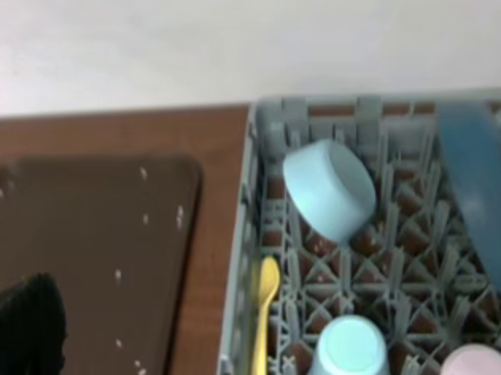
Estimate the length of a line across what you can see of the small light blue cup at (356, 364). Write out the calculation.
Physical size ≈ 6.2 cm
Edge pixels: (312, 364), (387, 364)
Size in the image = 387 − 312 = 75 px
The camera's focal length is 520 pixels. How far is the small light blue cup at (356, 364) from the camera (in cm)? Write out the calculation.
Distance from the camera = focal length × physical size / size in the image = 520 × 6.2 / 75 = 43.0 cm
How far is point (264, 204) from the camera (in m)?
0.648
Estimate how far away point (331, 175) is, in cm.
54.2
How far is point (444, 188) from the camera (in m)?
0.640
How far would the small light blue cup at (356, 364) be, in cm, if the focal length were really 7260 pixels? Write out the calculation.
Distance from the camera = focal length × physical size / size in the image = 7260 × 6.2 / 75 = 600.2 cm
